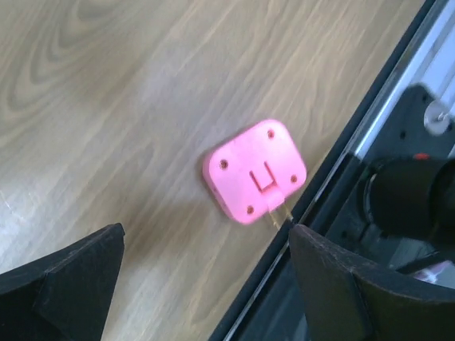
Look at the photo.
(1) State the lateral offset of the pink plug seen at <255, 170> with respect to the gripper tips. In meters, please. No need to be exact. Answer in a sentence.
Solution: The lateral offset of the pink plug seen at <255, 170> from the gripper fingertips is 0.03 m to the right.
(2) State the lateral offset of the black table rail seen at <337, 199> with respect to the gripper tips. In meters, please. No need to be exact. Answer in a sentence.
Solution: The lateral offset of the black table rail seen at <337, 199> from the gripper fingertips is 0.10 m to the right.
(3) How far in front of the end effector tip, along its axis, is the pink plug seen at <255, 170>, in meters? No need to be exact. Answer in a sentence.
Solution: The forward offset of the pink plug seen at <255, 170> from the gripper's fingertips along the gripper's axis is 0.06 m.
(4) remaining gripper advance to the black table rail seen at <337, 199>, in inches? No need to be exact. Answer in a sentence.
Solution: To be level with the black table rail seen at <337, 199>, the gripper must still advance 3 in.
